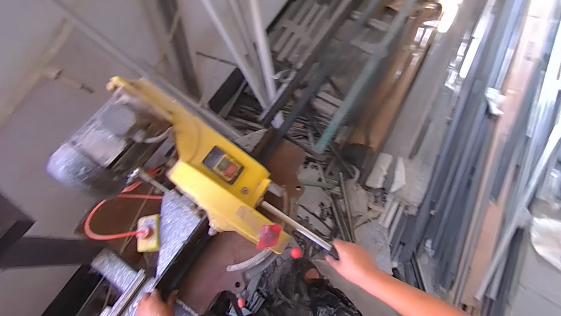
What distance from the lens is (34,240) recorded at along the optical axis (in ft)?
1.977

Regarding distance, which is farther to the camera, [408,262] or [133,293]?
[408,262]

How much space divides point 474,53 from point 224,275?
7.389 ft

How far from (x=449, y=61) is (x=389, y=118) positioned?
0.804 m

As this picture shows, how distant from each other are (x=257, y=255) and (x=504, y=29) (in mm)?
2478

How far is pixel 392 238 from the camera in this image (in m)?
1.384

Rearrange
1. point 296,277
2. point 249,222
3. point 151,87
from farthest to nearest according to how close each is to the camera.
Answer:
point 296,277
point 151,87
point 249,222

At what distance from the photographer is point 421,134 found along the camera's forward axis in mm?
1563

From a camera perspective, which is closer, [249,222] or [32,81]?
[249,222]

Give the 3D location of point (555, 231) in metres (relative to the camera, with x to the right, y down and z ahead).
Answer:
(1.549, 0.411, 1.411)

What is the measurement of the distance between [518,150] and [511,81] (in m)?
0.548

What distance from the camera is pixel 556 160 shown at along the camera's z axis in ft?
4.987

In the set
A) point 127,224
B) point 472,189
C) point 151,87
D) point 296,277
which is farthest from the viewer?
point 472,189

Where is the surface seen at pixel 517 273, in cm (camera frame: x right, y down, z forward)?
(126.1, 61.3, 133.0)

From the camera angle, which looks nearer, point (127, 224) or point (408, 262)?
point (127, 224)

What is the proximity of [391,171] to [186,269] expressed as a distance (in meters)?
1.182

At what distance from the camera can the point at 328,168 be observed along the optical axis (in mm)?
1508

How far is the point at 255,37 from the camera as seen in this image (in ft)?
2.674

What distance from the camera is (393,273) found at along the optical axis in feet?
4.382

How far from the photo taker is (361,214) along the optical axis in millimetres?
1420

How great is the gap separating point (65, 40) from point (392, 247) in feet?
5.186

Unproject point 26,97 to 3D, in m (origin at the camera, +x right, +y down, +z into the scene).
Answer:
(-0.658, -0.156, 0.648)

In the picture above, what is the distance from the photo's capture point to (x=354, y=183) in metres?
1.433
